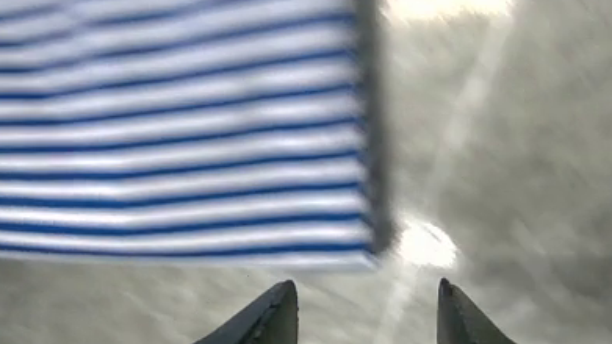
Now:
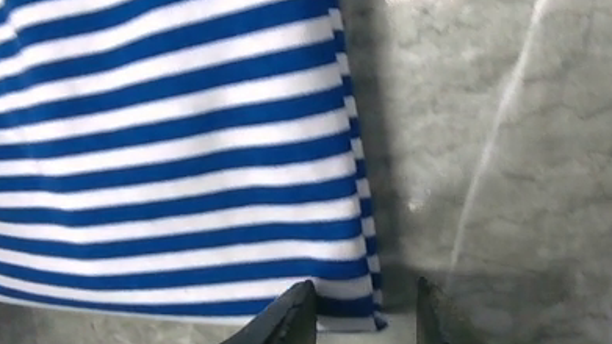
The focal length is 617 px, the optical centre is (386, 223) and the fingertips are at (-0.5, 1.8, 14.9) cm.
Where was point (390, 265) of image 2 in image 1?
[380, 221]
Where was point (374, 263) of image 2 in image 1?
[373, 217]
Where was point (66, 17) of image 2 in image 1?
[130, 12]
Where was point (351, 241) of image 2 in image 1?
[356, 201]
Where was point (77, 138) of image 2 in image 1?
[122, 110]
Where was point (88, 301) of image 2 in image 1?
[114, 250]
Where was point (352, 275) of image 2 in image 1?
[351, 227]
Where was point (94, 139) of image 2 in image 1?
[138, 111]
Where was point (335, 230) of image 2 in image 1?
[345, 192]
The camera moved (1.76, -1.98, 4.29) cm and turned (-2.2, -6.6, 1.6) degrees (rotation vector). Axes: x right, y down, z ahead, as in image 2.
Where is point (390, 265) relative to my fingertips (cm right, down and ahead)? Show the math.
Match in image 1: (380, 221)
Lens distortion: small
Without the rotation = (380, 221) rotated by (2.2, 6.6, -1.6) degrees = (451, 196)
Shift in y = 196 - 265 = -69 px
Pixels from centre = 196 - 223 = -27 px
Depth = (focal length * move down - pixels from centre * move ahead) / shift = (617 * (-1.98) - (-27) * 4.29) / (-69) = (-1221.66 - (-115.83)) / (-69) = -1105.83 / (-69) = 16.0 cm
Right of the camera = (x - centre x) * depth / focal length = (390 - 386) * 16.0 / 617 = 0.1 cm
Down from the camera = (y - centre y) * depth / focal length = (265 - 223) * 16.0 / 617 = 1.1 cm
From the fingertips = (right, down, depth) - fingertips = (0.1, 1.1, 16.0) - (-0.5, 1.8, 14.9) = (0.6, -0.7, 1.1) cm
If I closed now, would that point be between the fingertips? maybe
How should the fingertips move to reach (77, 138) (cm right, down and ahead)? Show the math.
Match in image 1: (122, 110)
Lens distortion: small
Without the rotation = (122, 110) rotated by (2.2, 6.6, -1.6) degrees = (198, 97)
Shift in x = 198 - 77 = 121 px
Pixels from centre = 198 - 386 = -188 px
Depth = (focal length * move right - pixels from centre * move ahead) / shift = (617 * 1.76 - (-188) * 4.29) / 121 = (1085.92 - (-806.52)) / 121 = 1892.44 / 121 = 15.6 cm
Right of the camera = (x - centre x) * depth / focal length = (77 - 386) * 15.6 / 617 = -7.8 cm
Down from the camera = (y - centre y) * depth / focal length = (138 - 223) * 15.6 / 617 = -2.1 cm
From the fingertips = (right, down, depth) - fingertips = (-7.8, -2.1, 15.6) - (-0.5, 1.8, 14.9) = (-7.3, -3.9, 0.7) cm
If I closed now, would that point be between the fingertips? no
